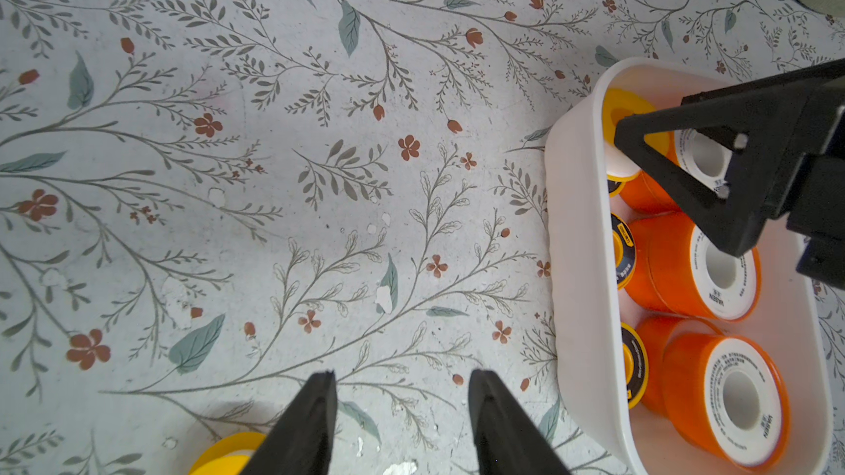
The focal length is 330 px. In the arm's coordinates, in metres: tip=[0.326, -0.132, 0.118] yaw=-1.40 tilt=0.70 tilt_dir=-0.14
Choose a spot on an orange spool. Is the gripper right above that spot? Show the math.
Orange spool: at (690, 280)
Where the gripper would land: (366, 327)
Error right in the image ≈ 0.193 m
Error up in the image ≈ 0.027 m
Image right, in the arm's axes = (cos(yaw), sin(yaw)) = (cos(-1.40), sin(-1.40)) = (0.170, -0.985)
Image up, in the arm's axes = (-sin(yaw), cos(yaw)) = (0.985, 0.170)
Move = error right × image right + error up × image up = 0.193 × (0.170, -0.985) + 0.027 × (0.985, 0.170) = (0.059, -0.186) m
Target = tip + move = (0.326, -0.132) + (0.059, -0.186) = (0.385, -0.318) m
Length of the move = √(0.059² + (-0.186)²) = 0.195 m
Lined up (within 0.02 m)? 0.195 ≥ 0.02, so no
